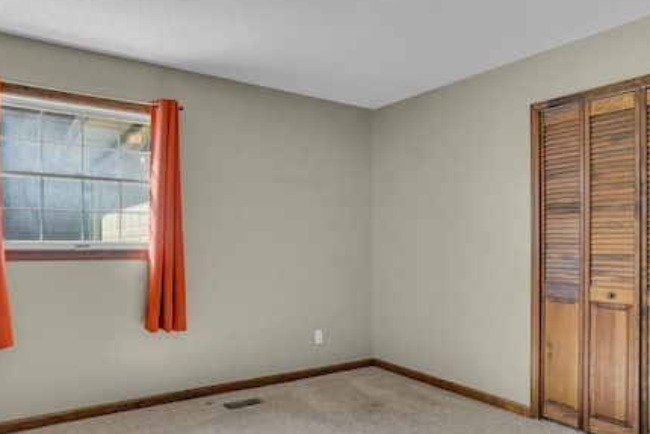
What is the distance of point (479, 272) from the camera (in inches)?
155

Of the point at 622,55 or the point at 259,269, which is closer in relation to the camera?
the point at 622,55

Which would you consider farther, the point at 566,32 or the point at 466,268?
the point at 466,268

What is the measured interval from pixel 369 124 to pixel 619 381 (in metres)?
3.13

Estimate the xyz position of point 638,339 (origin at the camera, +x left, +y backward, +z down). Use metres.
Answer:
(-1.84, -2.95, 0.72)

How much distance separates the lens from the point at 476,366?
12.9 feet

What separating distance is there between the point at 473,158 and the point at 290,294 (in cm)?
193

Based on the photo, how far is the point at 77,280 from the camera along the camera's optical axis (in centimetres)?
349

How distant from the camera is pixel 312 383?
4348mm

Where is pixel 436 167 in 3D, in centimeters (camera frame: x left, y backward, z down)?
(-95, -436, -42)

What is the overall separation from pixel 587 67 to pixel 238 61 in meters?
2.37

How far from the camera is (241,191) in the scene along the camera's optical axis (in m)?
4.27

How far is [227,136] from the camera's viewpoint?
4214 millimetres

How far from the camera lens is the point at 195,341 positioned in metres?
3.98

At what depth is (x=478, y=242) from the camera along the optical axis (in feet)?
13.0

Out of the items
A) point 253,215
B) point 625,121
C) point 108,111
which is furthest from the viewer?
point 253,215

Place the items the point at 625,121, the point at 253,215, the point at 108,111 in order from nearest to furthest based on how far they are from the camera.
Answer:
the point at 625,121
the point at 108,111
the point at 253,215

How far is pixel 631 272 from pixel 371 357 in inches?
104

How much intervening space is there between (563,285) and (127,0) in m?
3.17

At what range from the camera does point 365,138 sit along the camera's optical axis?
16.6 ft

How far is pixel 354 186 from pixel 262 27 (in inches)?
81.4

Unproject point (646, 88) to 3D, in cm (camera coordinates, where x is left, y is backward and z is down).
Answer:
(-187, -298, -74)

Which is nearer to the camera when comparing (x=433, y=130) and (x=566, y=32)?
(x=566, y=32)
